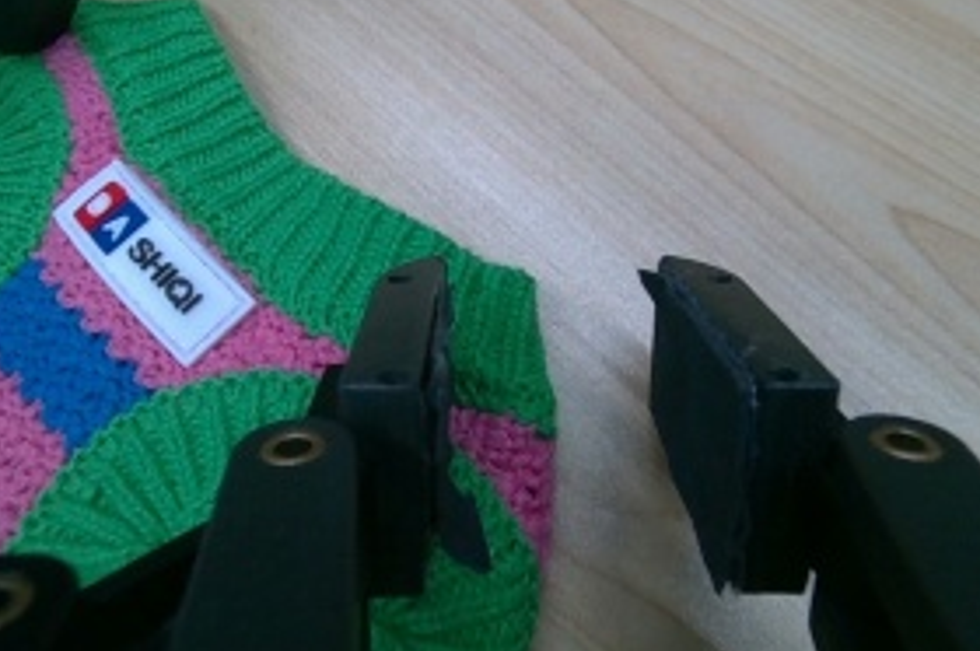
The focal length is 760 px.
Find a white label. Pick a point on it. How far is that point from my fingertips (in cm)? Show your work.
Where the fingertips would meet: pixel (548, 309), depth: about 11.2 cm
White label: pixel (166, 278), depth: about 11.8 cm
Forward = object depth - fingertip depth = 11.8 - 11.2 = 0.6 cm
Right of the fingertips: about -5.9 cm
Down from the fingertips: about -0.5 cm
Distance = sqrt(forward^2 + right^2 + down^2) = sqrt(0.6^2 + (-5.9)^2 + (-0.5)^2) = 6.0 cm
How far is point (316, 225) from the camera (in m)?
0.109
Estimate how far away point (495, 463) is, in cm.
9.6
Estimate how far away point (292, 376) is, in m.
0.096
